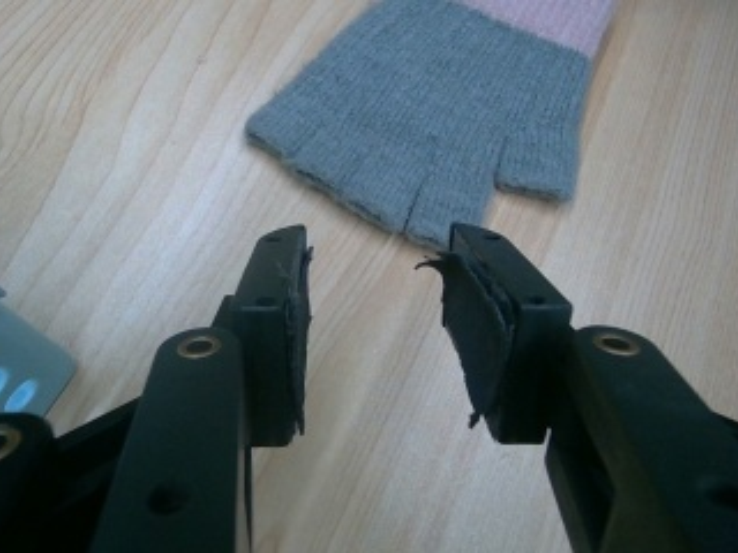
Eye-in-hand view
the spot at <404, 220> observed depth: 17.5 centimetres
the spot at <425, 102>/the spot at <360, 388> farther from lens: the spot at <425, 102>
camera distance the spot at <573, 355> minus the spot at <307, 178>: -10.2 centimetres
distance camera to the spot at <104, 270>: 15.7 centimetres
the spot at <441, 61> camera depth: 21.0 centimetres
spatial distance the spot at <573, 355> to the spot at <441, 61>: 16.8 centimetres
